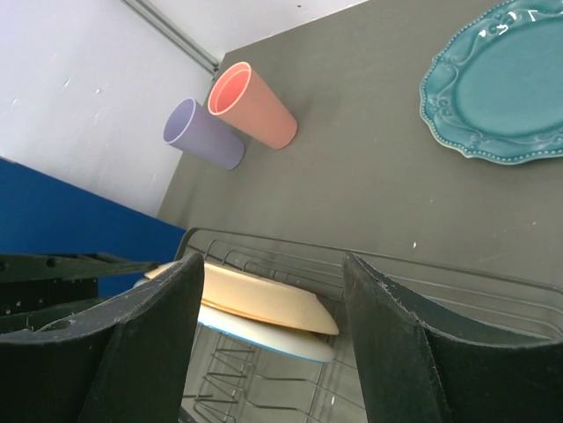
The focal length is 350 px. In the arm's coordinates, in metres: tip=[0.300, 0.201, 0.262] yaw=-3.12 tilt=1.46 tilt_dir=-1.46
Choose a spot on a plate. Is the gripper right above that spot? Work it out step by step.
Plate: at (294, 343)
Where the gripper would land: (444, 348)
Gap right in the image ≈ -0.080 m
Gap up in the image ≈ -0.004 m
Image right, in the arm's axes = (cos(yaw), sin(yaw)) = (cos(-3.12), sin(-3.12)) = (-1.000, -0.022)
Image up, in the arm's axes = (-sin(yaw), cos(yaw)) = (0.022, -1.000)
Move = gap right × image right + gap up × image up = -0.080 × (-1.000, -0.022) + (-0.004) × (0.022, -1.000) = (0.080, 0.006) m
Goal = tip + move = (0.300, 0.201) + (0.080, 0.006) = (0.380, 0.207) m
Length of the move = √(0.080² + 0.006²) = 0.080 m
Lined up (within 0.02 m)? 0.080 ≥ 0.02, so no
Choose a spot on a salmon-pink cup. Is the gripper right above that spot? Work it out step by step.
Salmon-pink cup: at (241, 100)
Where the gripper would land: (444, 348)
Gap right in the image ≈ -0.150 m
Gap up in the image ≈ 0.317 m
Image right, in the arm's axes = (cos(yaw), sin(yaw)) = (cos(-3.12), sin(-3.12)) = (-1.000, -0.022)
Image up, in the arm's axes = (-sin(yaw), cos(yaw)) = (0.022, -1.000)
Move = gap right × image right + gap up × image up = -0.150 × (-1.000, -0.022) + 0.317 × (0.022, -1.000) = (0.157, -0.314) m
Goal = tip + move = (0.300, 0.201) + (0.157, -0.314) = (0.457, -0.113) m
Length of the move = √(0.157² + (-0.314)²) = 0.351 m
Lined up (within 0.02 m)? 0.351 ≥ 0.02, so no
